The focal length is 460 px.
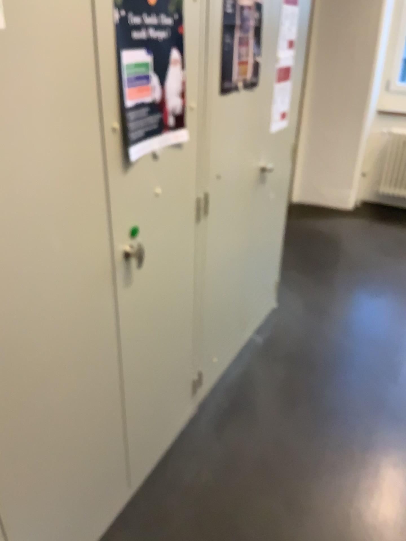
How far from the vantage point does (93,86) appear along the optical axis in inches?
39.5

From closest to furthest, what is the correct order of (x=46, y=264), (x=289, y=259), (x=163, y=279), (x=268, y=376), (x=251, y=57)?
1. (x=46, y=264)
2. (x=163, y=279)
3. (x=251, y=57)
4. (x=268, y=376)
5. (x=289, y=259)

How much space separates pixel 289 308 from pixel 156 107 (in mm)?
1829

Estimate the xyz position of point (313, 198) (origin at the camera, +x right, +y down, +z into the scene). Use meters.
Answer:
(1.08, -0.64, 4.50)

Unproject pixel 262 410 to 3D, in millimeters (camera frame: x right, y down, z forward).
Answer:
(266, 644, 2047)

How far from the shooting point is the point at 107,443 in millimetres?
1420

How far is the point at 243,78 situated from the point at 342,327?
5.18ft

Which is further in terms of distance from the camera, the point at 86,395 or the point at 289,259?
the point at 289,259

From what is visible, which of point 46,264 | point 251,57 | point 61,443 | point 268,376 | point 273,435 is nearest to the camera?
point 46,264

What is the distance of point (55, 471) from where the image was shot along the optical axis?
120cm

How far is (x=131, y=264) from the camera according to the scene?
1305 millimetres

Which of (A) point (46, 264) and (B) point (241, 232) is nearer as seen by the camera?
(A) point (46, 264)

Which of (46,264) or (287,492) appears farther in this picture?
(287,492)

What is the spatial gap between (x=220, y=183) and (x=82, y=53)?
838mm

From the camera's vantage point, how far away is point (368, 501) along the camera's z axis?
1674 millimetres

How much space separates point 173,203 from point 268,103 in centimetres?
82

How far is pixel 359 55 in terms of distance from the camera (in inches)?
151

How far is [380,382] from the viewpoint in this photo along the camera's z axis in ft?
7.36

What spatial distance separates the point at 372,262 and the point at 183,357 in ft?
7.07

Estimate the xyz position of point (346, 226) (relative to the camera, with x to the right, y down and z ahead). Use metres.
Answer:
(1.30, -0.34, 4.14)

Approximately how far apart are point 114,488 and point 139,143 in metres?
1.11

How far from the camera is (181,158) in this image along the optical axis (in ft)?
4.67

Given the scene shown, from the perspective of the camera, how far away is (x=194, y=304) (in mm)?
1779
